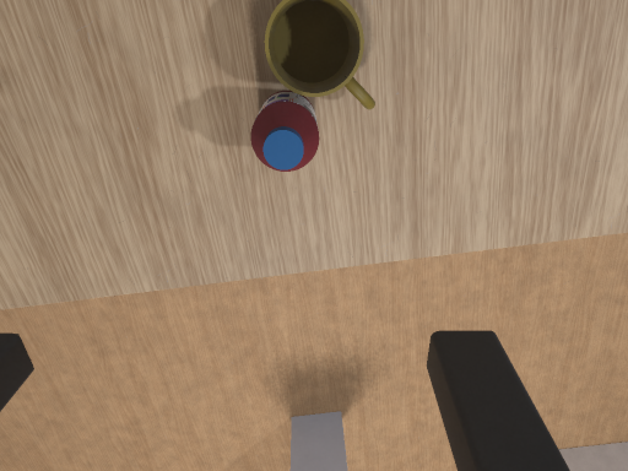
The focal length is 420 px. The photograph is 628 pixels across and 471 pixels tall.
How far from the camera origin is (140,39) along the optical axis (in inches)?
15.36

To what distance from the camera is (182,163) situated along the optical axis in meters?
0.44

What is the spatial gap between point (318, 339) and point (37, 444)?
136.0cm

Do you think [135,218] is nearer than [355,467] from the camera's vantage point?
Yes

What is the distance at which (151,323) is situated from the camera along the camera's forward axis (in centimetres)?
159.9

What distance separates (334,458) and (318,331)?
1.612 ft

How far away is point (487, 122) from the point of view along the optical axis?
43.3cm

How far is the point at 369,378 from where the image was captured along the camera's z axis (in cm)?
175.3

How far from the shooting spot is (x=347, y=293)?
156.8 centimetres

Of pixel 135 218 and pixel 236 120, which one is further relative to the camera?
pixel 135 218

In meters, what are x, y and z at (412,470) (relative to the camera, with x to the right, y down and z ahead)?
(0.473, 1.126, 2.015)

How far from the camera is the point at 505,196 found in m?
0.47

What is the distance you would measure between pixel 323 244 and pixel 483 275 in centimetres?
123.7

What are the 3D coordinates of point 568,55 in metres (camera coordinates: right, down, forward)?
(0.247, -0.174, 0.408)

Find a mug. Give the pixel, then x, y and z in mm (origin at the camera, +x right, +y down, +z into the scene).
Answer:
(317, 48), at (3, -175, 394)

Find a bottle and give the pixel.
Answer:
[283, 135]

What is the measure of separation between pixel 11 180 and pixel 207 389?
1.49 m

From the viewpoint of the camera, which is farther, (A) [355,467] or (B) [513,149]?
(A) [355,467]

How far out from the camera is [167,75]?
1.326ft
